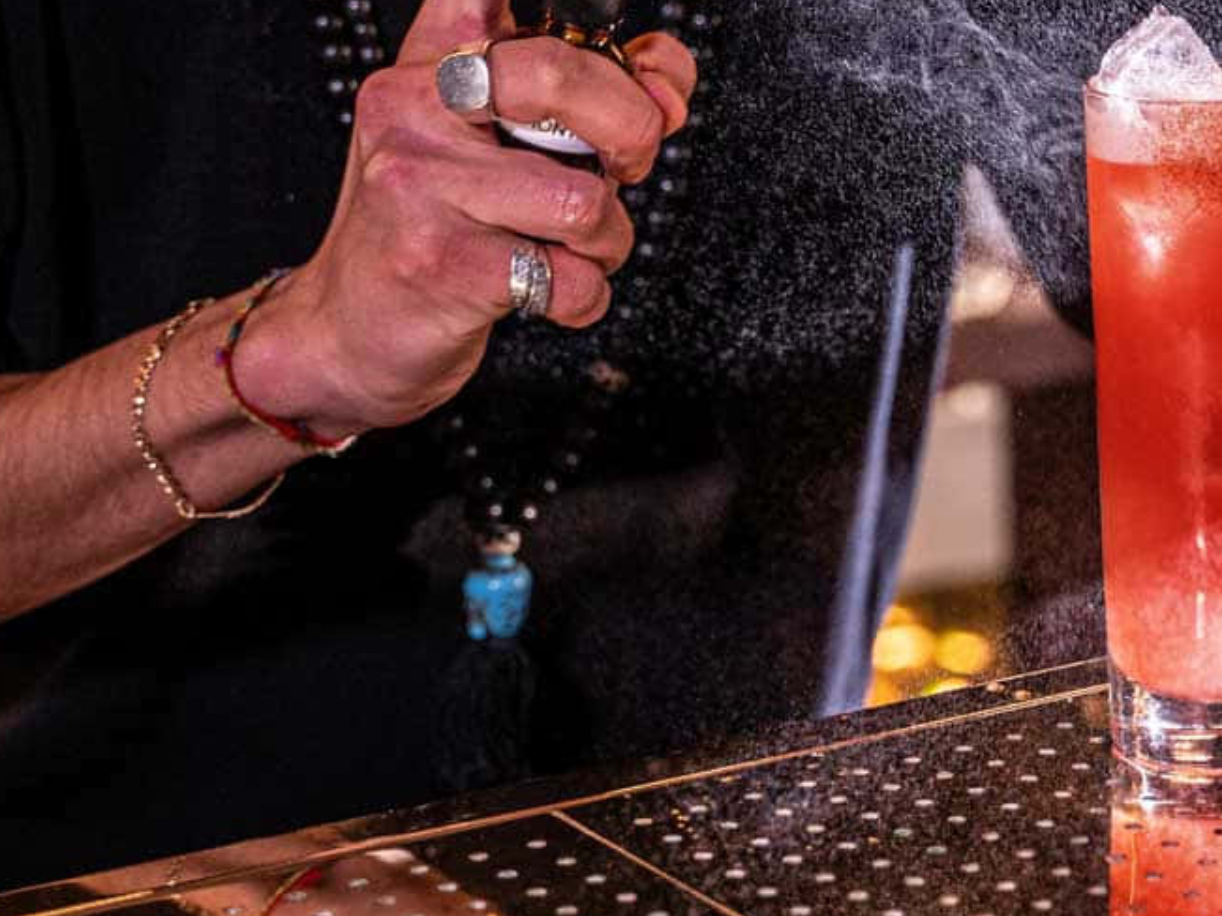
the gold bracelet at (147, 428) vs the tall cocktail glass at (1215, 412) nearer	the tall cocktail glass
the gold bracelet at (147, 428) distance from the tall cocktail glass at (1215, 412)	33.5 cm
